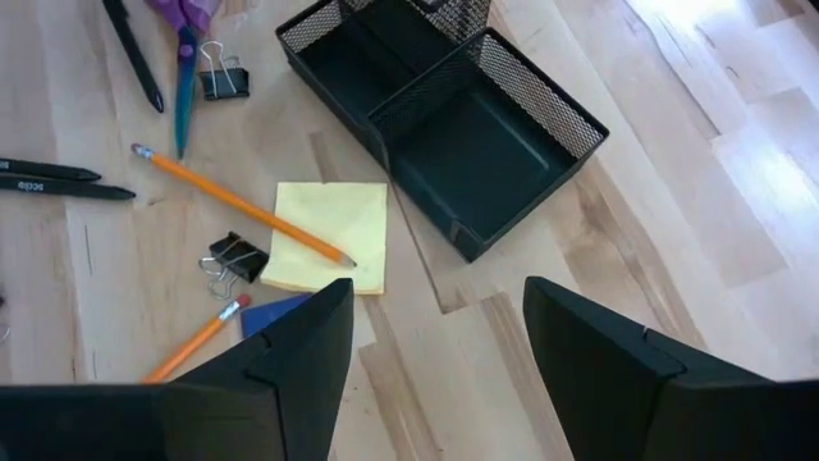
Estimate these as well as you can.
To place the organizer at [479, 135] at the black pen at [132, 50], the robot would have to move it horizontally to the left in the image.
If the robot picked up the orange pencil at [163, 161], it would carry it to the organizer at [479, 135] by moving it to the right in the frame.
Considering only the image's vertical axis, the way the orange pencil at [163, 161] lies from the black pen at [132, 50] is down.
The organizer at [479, 135] is the target; the vertical direction the black pen at [132, 50] needs to travel in the image is down.
